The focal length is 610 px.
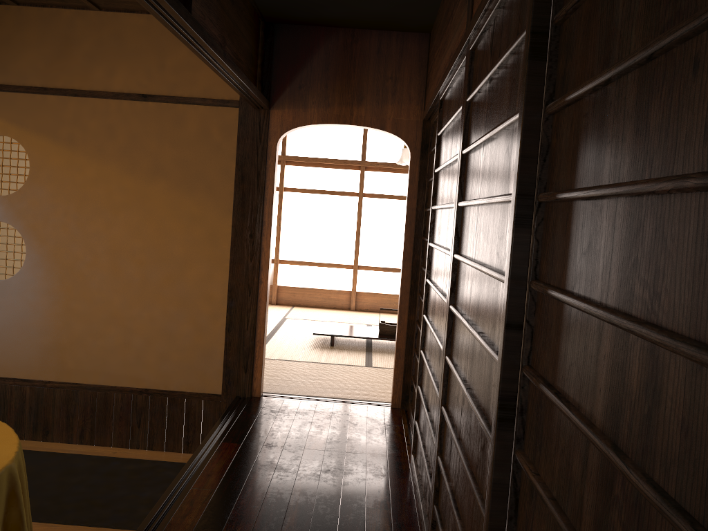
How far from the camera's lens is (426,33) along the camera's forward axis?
4.15 meters

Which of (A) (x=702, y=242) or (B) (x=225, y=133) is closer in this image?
(A) (x=702, y=242)

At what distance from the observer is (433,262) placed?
10.3ft

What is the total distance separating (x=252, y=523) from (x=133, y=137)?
9.06ft

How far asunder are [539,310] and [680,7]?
2.29ft

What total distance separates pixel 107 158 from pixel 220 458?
2248mm

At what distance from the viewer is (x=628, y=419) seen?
86 cm

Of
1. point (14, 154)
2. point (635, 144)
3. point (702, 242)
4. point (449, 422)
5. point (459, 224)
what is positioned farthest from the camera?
point (14, 154)

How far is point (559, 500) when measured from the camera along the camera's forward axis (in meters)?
1.12

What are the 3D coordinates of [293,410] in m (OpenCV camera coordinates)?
(-0.40, 1.08, 4.09)

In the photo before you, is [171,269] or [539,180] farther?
[171,269]

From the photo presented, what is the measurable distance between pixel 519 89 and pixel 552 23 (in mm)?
186

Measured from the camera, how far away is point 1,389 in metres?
4.35

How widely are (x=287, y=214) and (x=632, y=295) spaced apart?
11.8 m

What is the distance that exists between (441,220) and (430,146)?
1.36 metres

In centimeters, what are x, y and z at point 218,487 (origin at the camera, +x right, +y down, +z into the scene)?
(-64, 113, 290)

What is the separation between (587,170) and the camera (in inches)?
43.2

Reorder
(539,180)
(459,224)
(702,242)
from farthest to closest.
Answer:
(459,224)
(539,180)
(702,242)

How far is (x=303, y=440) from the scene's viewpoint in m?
3.56

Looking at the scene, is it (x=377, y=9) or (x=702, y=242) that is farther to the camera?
(x=377, y=9)

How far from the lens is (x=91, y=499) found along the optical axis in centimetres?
357

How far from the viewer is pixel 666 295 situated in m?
0.78

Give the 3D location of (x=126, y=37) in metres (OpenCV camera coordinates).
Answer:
(-1.56, -1.44, 4.20)
